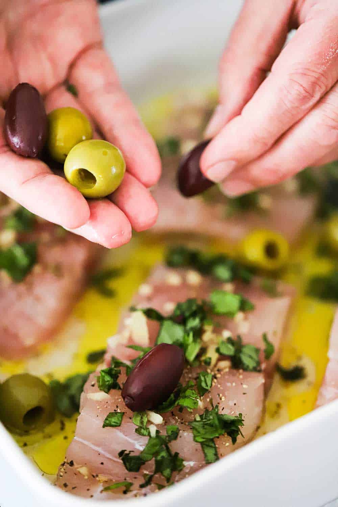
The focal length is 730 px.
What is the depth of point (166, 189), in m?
0.363
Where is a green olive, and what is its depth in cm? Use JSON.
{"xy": [95, 168], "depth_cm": 25.8}
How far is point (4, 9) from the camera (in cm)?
32.3
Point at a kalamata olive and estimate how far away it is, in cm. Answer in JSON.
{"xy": [26, 121], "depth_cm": 26.7}
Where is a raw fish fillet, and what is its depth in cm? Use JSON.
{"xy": [227, 387], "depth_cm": 27.9}
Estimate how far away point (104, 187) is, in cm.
26.1
